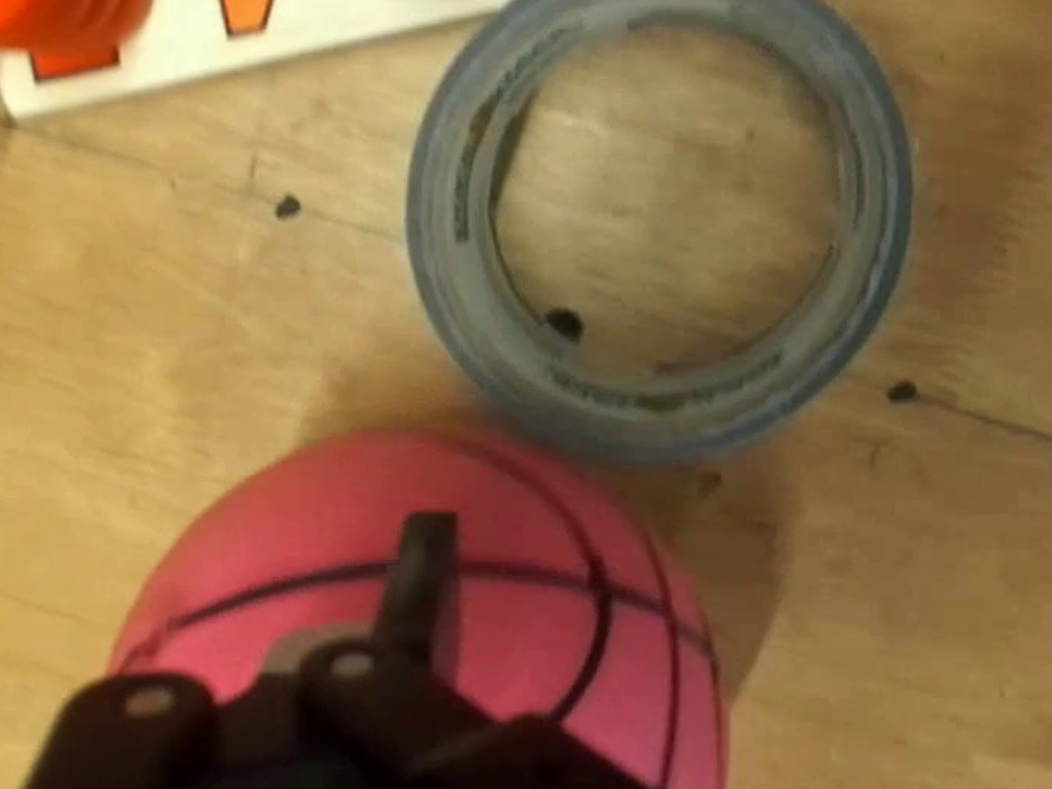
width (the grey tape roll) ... 3.6 inches.
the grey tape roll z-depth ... 8.6 inches.
